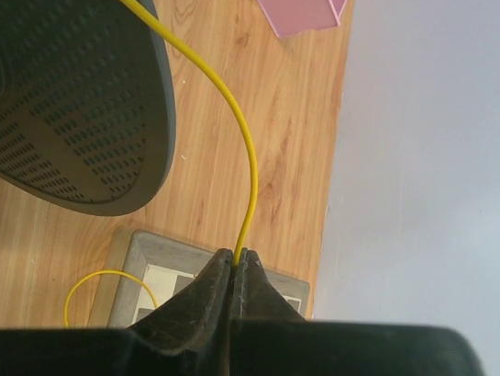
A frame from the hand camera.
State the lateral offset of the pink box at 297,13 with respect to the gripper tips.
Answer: Probably 2.3 inches right.
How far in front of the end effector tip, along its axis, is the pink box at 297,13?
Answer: Roughly 13.3 inches ahead of the tips.
